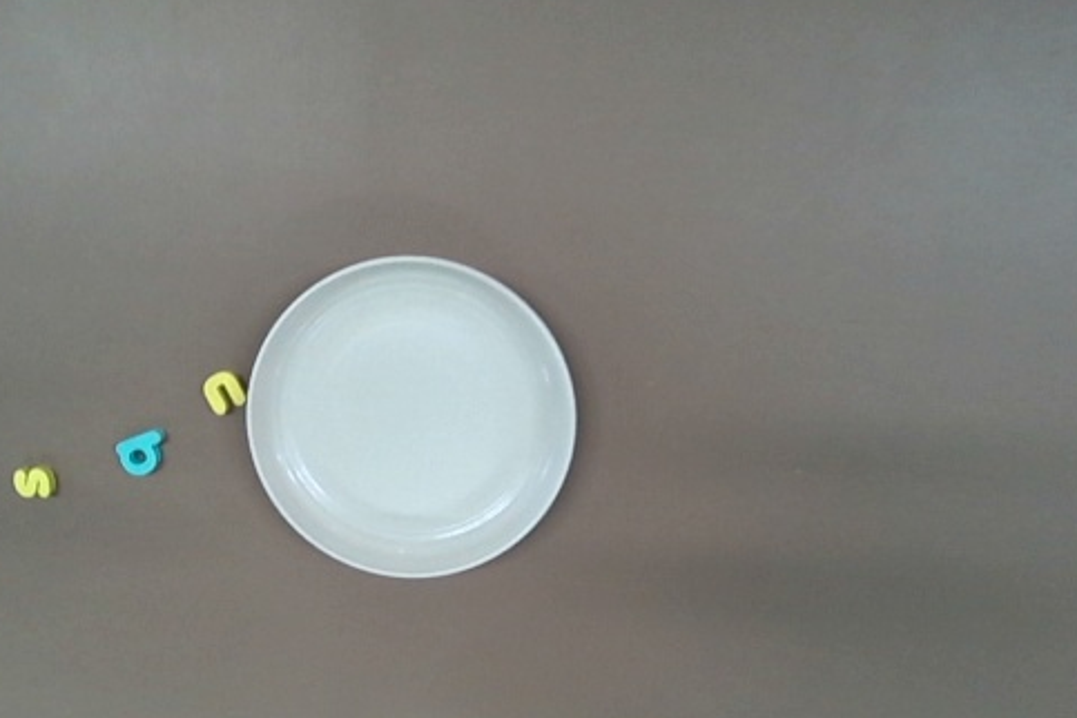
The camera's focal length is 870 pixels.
Before I do anything, I need to know how wide the plate is. (in mm) -> 199
Along the viewing direction, how far away is the plate? (in mm) -> 537
